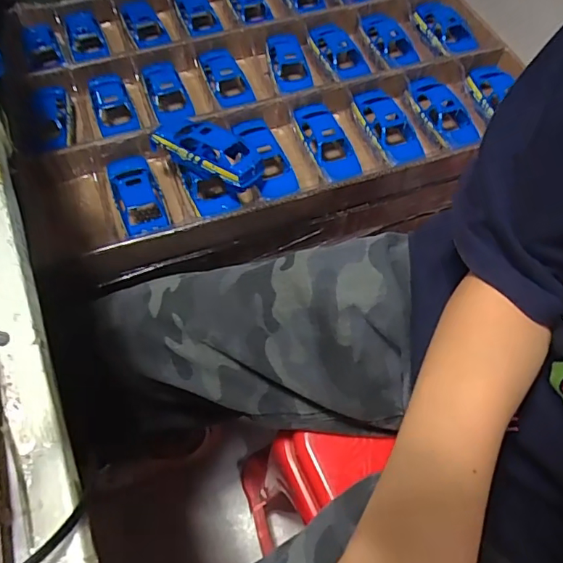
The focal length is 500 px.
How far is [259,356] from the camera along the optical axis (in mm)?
461

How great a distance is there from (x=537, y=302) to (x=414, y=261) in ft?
0.562

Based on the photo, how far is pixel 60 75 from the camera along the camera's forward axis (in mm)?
624

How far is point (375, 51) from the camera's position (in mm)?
682

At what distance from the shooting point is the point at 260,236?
568mm

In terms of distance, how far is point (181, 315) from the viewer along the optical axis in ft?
1.522

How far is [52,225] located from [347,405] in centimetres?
35.4

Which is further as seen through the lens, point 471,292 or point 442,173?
point 442,173

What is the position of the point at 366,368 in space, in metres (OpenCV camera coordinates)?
(0.078, 0.080, 0.457)

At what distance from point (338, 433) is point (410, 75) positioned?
0.448 meters

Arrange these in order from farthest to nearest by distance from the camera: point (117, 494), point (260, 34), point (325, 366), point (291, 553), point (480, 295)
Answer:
point (117, 494)
point (260, 34)
point (325, 366)
point (291, 553)
point (480, 295)

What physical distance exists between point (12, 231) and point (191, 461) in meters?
0.707

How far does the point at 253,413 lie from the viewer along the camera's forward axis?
1.618 ft

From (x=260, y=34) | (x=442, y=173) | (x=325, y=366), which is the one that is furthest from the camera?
(x=260, y=34)

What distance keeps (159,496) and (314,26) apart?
804 millimetres

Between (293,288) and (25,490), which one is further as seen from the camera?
(293,288)

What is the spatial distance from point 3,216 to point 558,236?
0.302 metres

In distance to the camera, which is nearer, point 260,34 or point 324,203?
point 324,203

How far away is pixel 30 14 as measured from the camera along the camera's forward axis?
2.242 feet

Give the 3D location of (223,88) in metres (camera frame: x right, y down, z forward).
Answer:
(-0.078, -0.259, 0.667)

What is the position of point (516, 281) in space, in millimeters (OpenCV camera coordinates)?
(134, 0, 284)

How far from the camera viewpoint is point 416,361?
0.408 meters

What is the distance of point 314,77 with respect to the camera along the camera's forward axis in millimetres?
701
